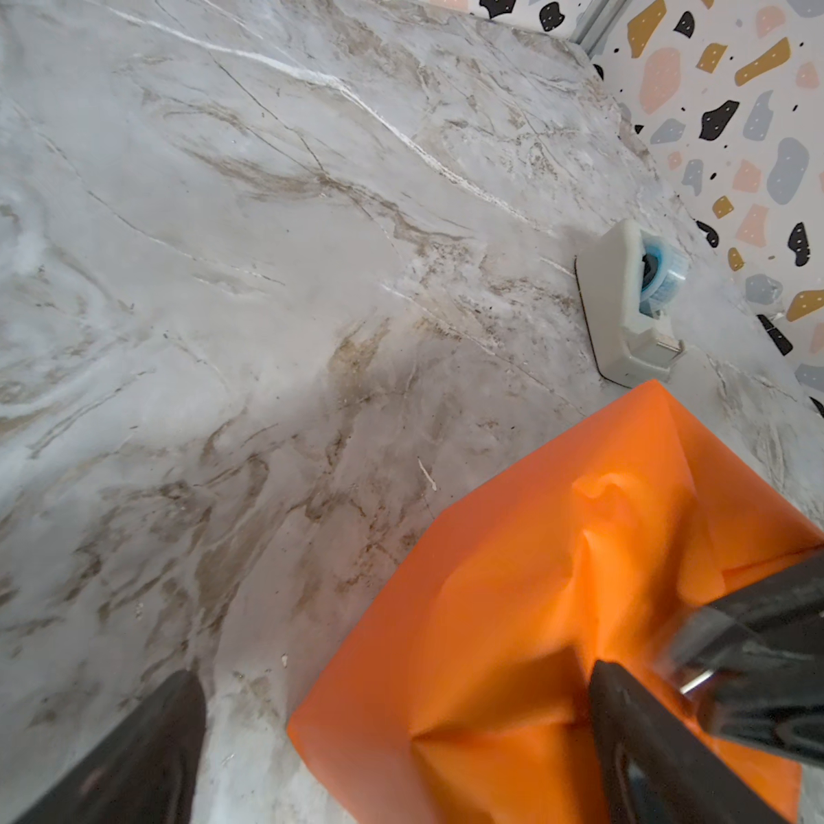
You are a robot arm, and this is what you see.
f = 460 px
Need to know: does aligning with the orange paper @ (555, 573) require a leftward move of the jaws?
nope
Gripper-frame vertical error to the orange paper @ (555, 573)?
1.4 centimeters up
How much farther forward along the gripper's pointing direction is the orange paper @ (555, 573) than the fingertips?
approx. 1.6 centimeters
